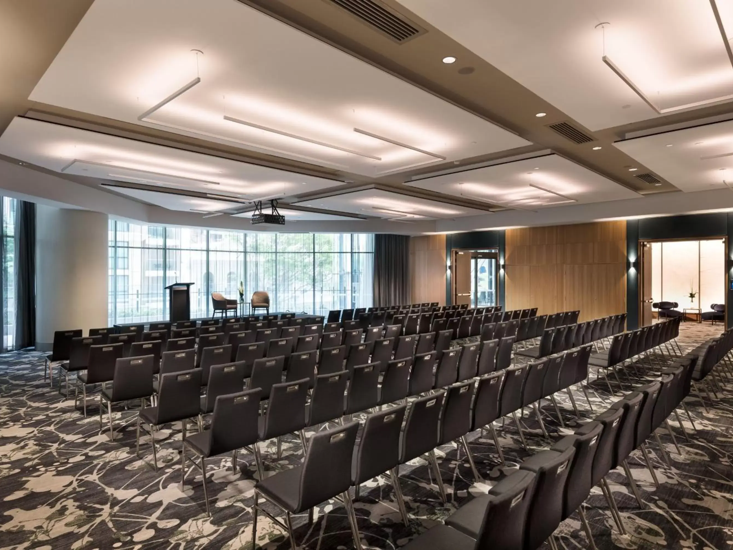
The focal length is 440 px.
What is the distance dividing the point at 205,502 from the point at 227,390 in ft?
3.88

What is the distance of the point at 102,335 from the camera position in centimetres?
691

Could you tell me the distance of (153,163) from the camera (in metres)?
8.00

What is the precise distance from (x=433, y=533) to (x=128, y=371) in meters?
3.97

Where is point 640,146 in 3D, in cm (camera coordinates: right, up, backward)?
(445, 208, -694)

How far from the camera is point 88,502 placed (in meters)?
3.50

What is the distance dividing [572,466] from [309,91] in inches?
176

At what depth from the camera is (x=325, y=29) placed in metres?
4.06

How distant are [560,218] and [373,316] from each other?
24.0 feet

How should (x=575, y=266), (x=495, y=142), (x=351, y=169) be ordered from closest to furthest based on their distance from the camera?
(x=495, y=142) → (x=351, y=169) → (x=575, y=266)

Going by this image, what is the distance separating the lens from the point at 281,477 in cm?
285

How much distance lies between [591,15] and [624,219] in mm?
11492

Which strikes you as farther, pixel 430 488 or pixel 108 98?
pixel 108 98

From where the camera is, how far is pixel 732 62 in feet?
12.9

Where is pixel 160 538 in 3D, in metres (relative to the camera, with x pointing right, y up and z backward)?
(-1.38, -1.77, -2.98)

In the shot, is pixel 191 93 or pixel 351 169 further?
pixel 351 169

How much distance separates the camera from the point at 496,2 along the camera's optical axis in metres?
3.32

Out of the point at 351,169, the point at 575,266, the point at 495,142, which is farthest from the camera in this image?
the point at 575,266

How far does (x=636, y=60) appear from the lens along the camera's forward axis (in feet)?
14.0

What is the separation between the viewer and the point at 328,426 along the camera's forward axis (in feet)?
17.5

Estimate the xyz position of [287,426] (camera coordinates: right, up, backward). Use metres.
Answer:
(-0.68, -1.30, -3.79)

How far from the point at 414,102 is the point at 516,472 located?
4220mm

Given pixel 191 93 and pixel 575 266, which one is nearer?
pixel 191 93
